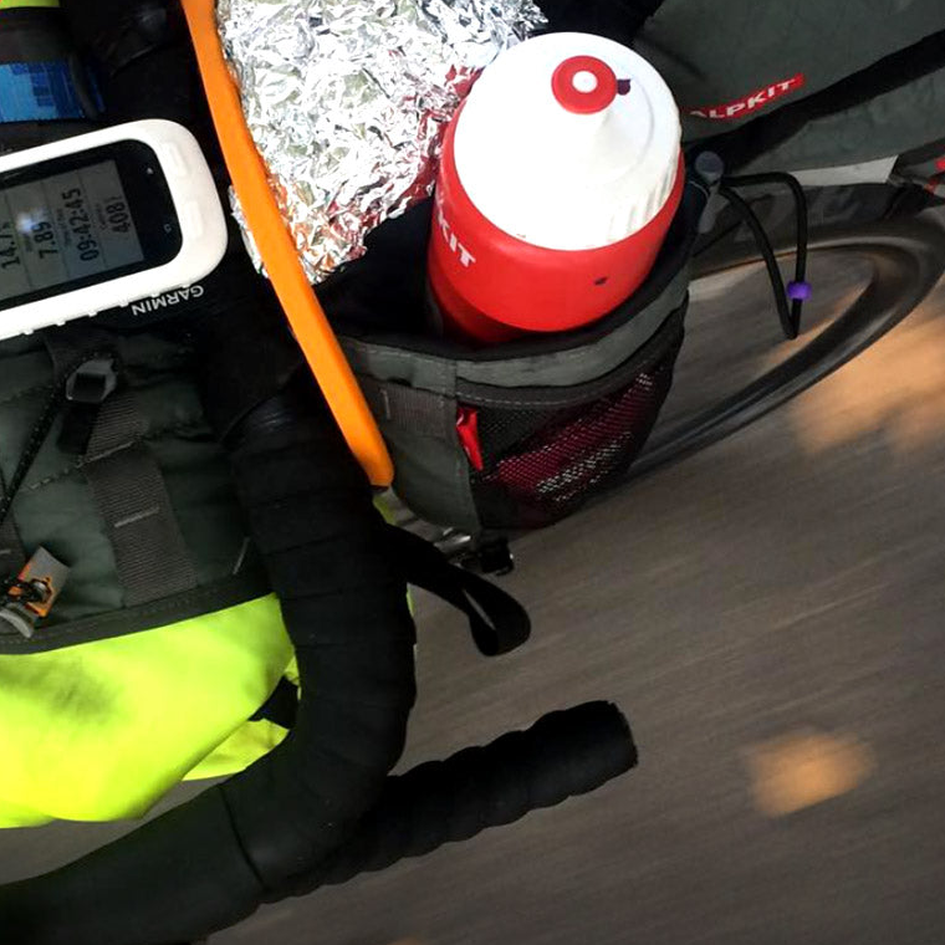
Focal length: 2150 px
To fit around the handlebar bag at [506, 391], the fingers should spread 11 cm.
The camera is separated from the garmin bike computer by 70 cm.
The depth of the foil-wrapped food is 65 cm.
